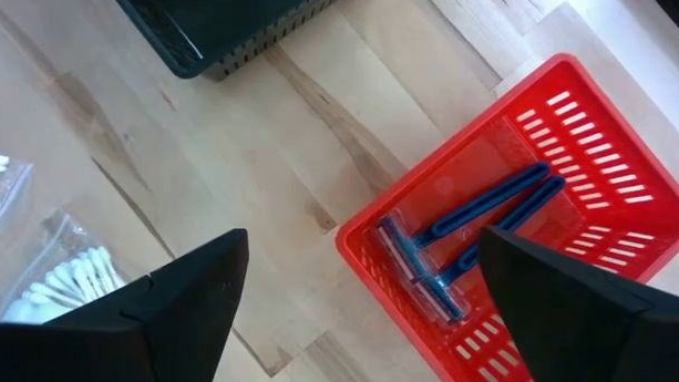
depth reading for the red basket @ x=605, y=121	182 mm
the spot at x=116, y=106 depth value	214 mm
the spot at x=348, y=307 camera distance	217 mm
the spot at x=378, y=249 range from camera	212 mm
the spot at x=637, y=367 or the spot at x=636, y=204 farther away	the spot at x=636, y=204
